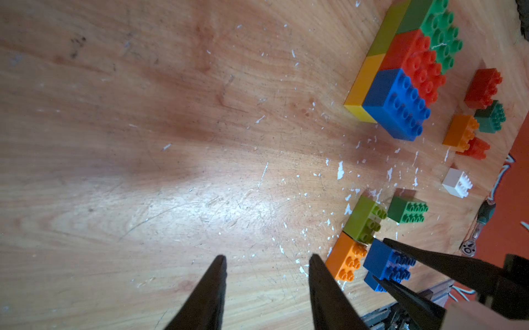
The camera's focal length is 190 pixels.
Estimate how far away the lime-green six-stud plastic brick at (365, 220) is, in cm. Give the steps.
True size ≈ 4.7 cm
Edges: (355, 239), (376, 202)
Size in the image = √((376 − 355)² + (239 − 202)²) = 43 px
Distance from the camera = focal length × true size ÷ size in the image = 190 × 4.7 ÷ 43 = 20.8 cm
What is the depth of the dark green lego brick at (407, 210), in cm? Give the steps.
True size ≈ 3.2 cm
Edges: (406, 222), (409, 198)
Size in the image = √((409 − 406)² + (222 − 198)²) = 24 px
Distance from the camera = focal length × true size ÷ size in the image = 190 × 3.2 ÷ 24 = 25.3 cm
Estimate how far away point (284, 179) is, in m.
0.169
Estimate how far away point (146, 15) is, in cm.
9.7
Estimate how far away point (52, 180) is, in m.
0.097
